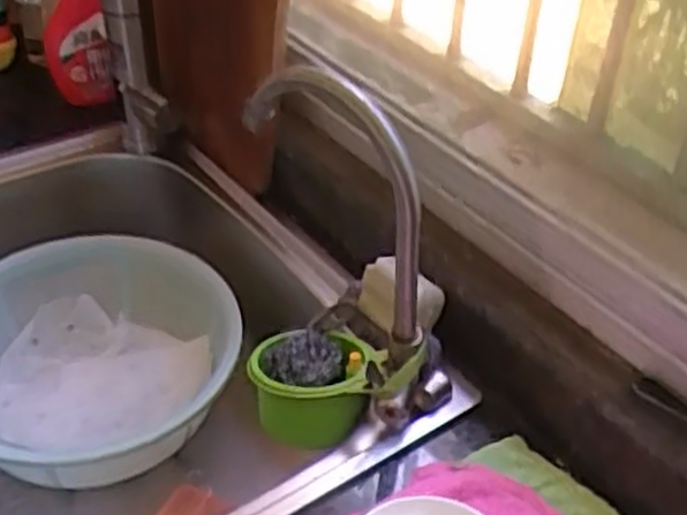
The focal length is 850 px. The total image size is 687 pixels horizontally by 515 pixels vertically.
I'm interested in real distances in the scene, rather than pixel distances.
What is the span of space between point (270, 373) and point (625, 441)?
28.6 cm

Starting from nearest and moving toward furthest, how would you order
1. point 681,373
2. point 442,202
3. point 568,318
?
point 681,373 < point 568,318 < point 442,202

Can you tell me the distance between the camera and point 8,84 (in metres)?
1.085

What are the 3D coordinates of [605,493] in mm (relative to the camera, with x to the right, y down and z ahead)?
(199, 179, 638)

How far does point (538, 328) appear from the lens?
68.5 centimetres

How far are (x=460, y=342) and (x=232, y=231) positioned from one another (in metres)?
0.331

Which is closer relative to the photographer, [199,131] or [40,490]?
[40,490]

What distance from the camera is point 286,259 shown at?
2.924 feet

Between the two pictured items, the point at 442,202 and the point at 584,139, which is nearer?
the point at 442,202

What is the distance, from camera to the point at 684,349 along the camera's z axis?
590mm

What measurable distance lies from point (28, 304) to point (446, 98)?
52.3cm

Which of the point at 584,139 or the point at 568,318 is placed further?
the point at 584,139

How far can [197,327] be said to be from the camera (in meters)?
0.959

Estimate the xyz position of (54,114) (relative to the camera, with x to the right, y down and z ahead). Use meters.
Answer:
(-0.361, -0.179, 1.072)

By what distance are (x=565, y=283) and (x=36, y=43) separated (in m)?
0.805

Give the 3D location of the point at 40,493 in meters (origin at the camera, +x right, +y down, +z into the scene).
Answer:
(-0.302, 0.236, 0.856)

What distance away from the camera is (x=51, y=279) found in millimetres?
982

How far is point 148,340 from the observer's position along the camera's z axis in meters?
0.981

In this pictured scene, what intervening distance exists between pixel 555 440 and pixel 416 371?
125 millimetres

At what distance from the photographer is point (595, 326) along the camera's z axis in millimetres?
657

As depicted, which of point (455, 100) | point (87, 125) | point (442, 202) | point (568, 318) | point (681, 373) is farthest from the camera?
point (87, 125)

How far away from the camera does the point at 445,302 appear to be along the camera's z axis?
0.715 metres

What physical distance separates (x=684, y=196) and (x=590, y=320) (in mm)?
189
